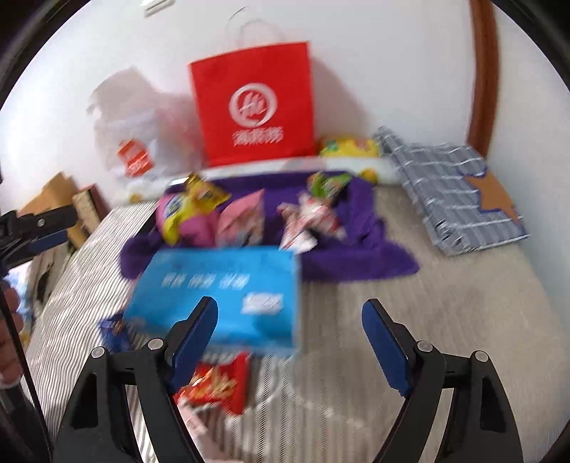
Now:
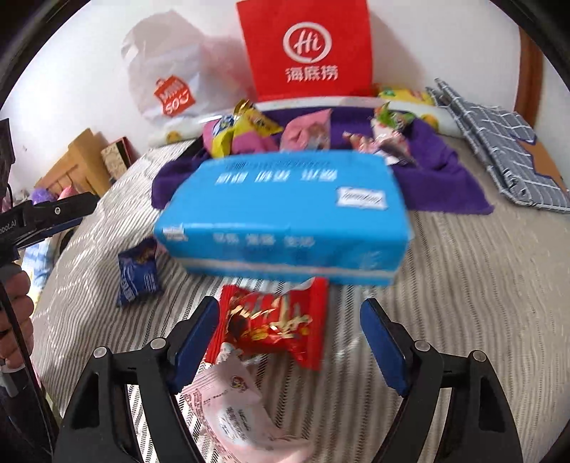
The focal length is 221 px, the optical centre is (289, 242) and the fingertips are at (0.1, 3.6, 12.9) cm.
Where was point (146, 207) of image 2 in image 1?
[115, 275]
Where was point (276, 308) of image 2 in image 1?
[210, 375]
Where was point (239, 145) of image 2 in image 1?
[185, 230]
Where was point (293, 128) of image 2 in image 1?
[226, 217]
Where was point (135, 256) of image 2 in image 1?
[112, 326]
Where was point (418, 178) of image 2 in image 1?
[334, 260]
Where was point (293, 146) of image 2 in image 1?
[224, 238]
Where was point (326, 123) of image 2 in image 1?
[257, 205]
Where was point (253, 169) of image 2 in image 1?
[190, 270]
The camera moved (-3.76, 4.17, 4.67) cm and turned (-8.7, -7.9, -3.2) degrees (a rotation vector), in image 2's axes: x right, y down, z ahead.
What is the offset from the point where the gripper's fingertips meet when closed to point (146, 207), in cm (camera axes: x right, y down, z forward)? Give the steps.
Match in image 1: (115, 275)
Lens distortion: too large to triangulate
Depth ≈ 24.8 cm
Right of the camera ≈ -19.3 cm
Down from the camera ≈ -4.7 cm
From the fingertips = (right, down, depth) - fingertips = (-19.3, -4.7, 24.8) - (0.1, 3.6, 12.9) = (-19.4, -8.3, 11.9) cm
Between the fingers? no
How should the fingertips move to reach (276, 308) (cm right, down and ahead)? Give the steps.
Match in image 1: (210, 375)
Lens distortion: too large to triangulate
Depth ≈ 11.0 cm
Right of the camera = (x - centre x) · depth / focal length = (276 - 289) · 11.0 / 221 = -0.6 cm
Down from the camera = (y - centre y) · depth / focal length = (308 - 242) · 11.0 / 221 = 3.3 cm
From the fingertips = (right, down, depth) - fingertips = (-0.6, 3.3, 11.0) - (0.1, 3.6, 12.9) = (-0.7, -0.3, -1.9) cm
Between the fingers? yes
